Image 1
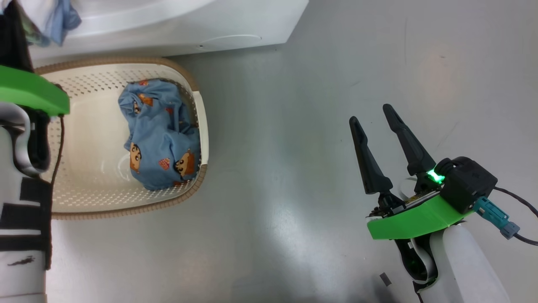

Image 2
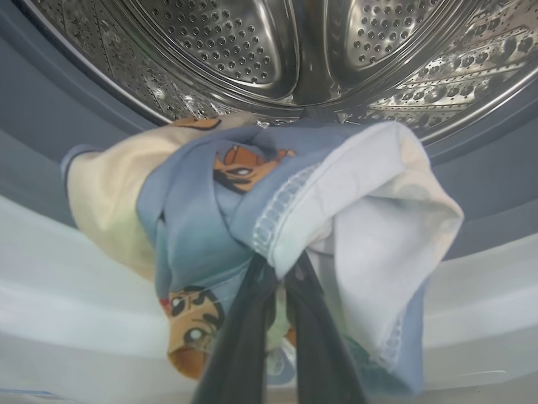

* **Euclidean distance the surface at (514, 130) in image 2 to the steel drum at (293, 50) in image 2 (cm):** 33.7
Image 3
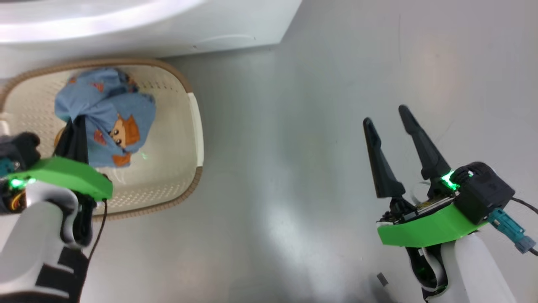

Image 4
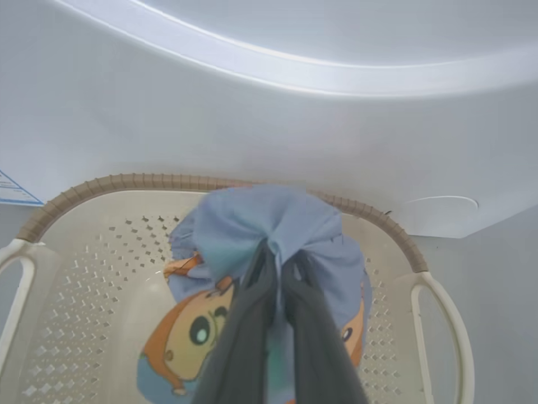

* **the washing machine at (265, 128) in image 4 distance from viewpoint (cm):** 20.3
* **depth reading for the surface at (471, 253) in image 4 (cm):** 41.7
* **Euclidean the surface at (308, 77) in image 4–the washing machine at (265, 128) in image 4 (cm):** 4.9
